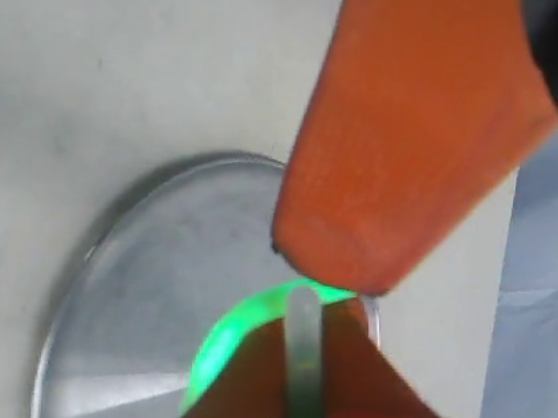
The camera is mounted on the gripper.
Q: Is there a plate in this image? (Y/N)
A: Y
